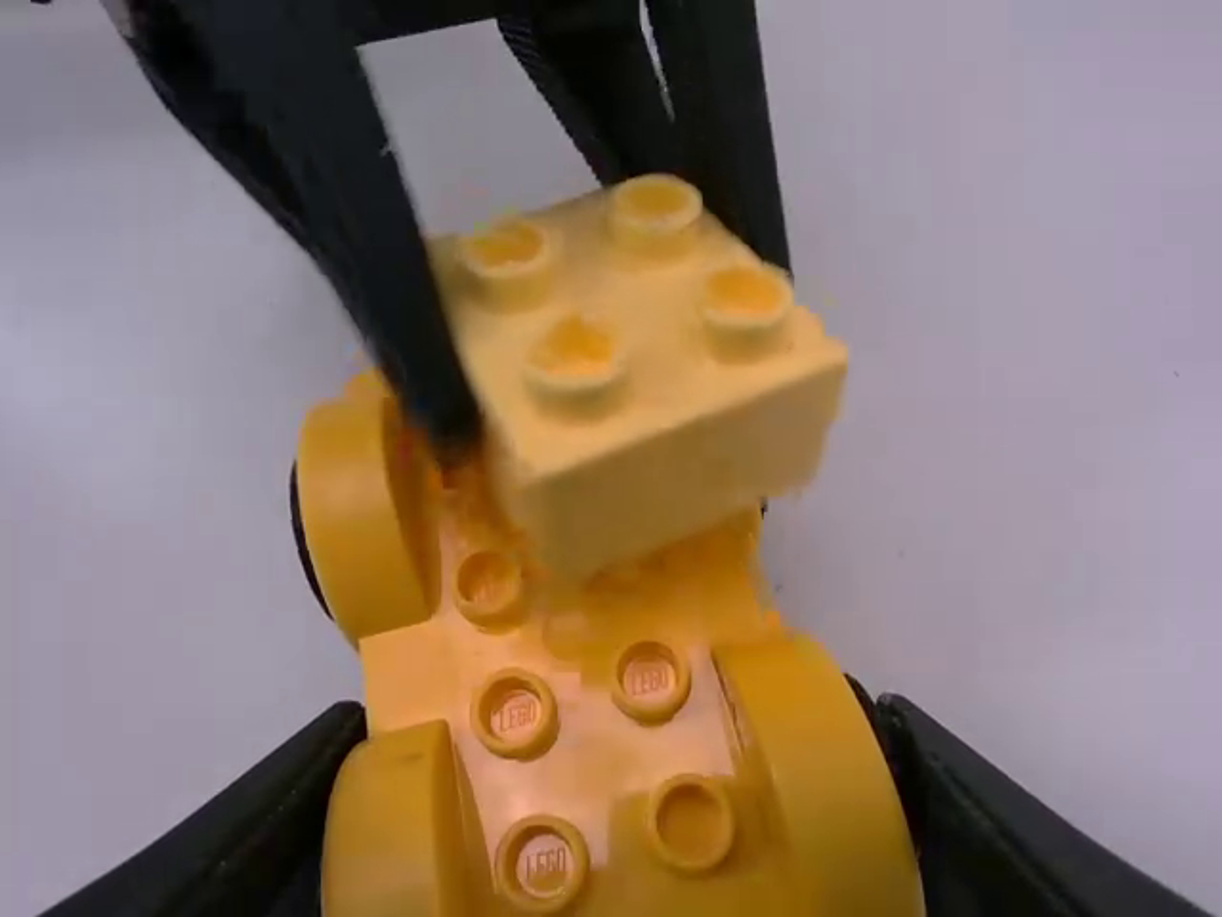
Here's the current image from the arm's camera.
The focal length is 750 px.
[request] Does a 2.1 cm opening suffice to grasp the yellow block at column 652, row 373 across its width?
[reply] no
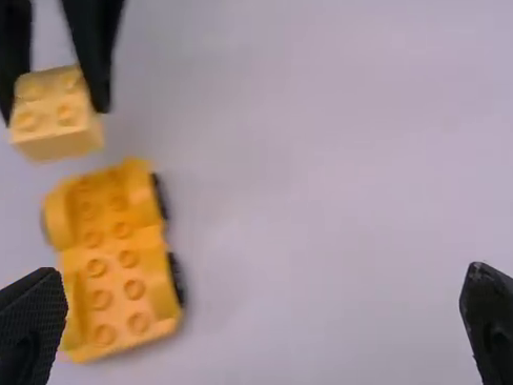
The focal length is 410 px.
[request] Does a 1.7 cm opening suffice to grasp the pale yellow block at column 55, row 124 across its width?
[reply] no
